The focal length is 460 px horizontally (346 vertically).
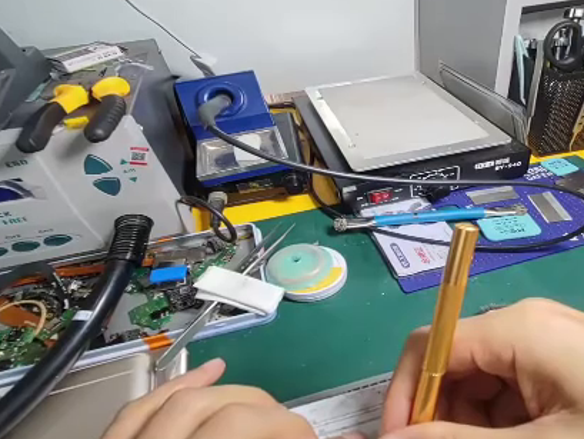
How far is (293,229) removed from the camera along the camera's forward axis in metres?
0.35

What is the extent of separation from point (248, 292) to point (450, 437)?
16.1 cm

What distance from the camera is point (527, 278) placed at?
0.29m

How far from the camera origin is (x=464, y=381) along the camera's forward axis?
0.611 ft

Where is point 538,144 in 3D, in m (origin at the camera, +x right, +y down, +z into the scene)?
(0.216, -0.086, 0.365)

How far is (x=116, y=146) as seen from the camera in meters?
0.29

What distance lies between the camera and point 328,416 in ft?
0.70

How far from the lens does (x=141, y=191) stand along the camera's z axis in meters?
0.32

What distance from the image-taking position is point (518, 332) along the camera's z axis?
0.14m

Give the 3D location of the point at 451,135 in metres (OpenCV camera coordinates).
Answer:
(0.125, -0.086, 0.335)

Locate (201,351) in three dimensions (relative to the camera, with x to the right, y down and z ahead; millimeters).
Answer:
(-49, 99, 300)

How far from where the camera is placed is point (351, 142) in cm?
35.5

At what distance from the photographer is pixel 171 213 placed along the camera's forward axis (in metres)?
0.34
